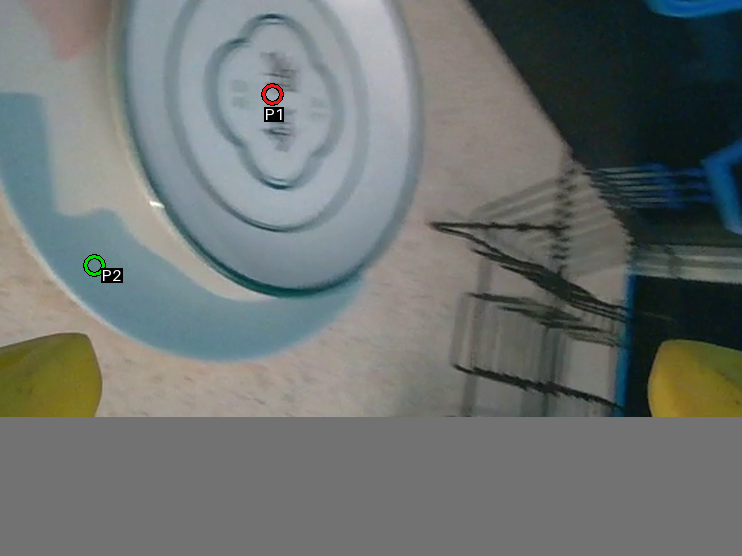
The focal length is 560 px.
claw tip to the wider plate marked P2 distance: 16 cm
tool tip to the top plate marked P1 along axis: 20 cm
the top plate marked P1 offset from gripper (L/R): left by 5 cm
